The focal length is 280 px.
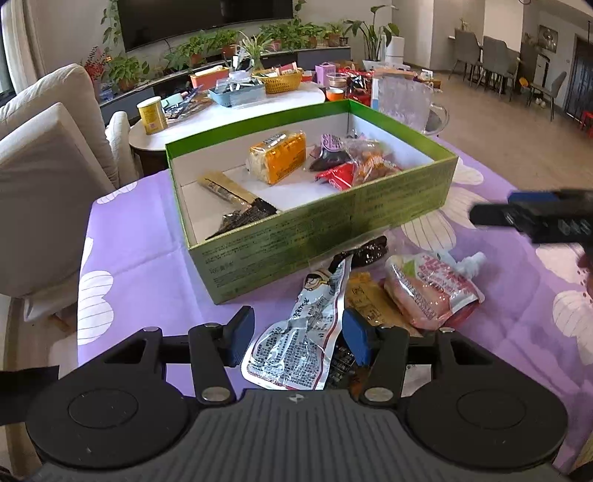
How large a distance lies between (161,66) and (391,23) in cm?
271.4

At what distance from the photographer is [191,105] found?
89.1cm

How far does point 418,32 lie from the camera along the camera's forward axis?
289.4cm

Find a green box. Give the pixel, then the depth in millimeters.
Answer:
(334, 223), 222 millimeters

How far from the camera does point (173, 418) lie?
0.048 m

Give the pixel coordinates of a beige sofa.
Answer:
(48,156)

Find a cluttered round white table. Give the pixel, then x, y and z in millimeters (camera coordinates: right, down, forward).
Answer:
(259, 108), at (-122, -469, 838)

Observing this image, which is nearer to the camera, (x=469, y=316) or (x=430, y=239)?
(x=469, y=316)

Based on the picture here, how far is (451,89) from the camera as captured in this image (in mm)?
2788

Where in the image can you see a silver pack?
(308, 334)

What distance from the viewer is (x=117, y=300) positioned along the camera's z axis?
224mm

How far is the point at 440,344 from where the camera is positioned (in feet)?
0.264

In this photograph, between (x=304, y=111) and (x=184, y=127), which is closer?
(x=304, y=111)

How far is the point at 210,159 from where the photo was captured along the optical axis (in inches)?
13.47

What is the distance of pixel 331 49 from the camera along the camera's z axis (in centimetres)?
226.3

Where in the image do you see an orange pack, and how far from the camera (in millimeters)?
[282, 158], 319 millimeters

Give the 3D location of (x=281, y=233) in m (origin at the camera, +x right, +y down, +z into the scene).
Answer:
(-0.011, -0.011, 0.203)

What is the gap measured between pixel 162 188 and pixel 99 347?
0.787 feet

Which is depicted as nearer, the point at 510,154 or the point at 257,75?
the point at 257,75

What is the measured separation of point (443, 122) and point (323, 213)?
291 mm

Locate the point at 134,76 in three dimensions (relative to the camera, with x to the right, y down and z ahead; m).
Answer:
(-1.285, -1.369, 1.611)

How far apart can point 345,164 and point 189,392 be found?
0.925 ft

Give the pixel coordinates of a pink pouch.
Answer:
(430, 293)
